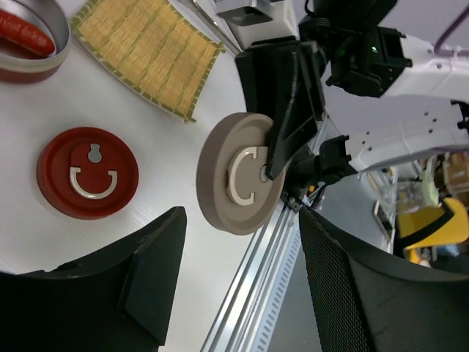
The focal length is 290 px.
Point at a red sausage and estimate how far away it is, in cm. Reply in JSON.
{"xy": [17, 31], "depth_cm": 31.4}
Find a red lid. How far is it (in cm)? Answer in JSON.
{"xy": [86, 166], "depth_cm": 34.8}
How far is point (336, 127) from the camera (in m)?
0.93
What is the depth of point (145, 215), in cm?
40.4
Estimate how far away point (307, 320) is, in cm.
59.7
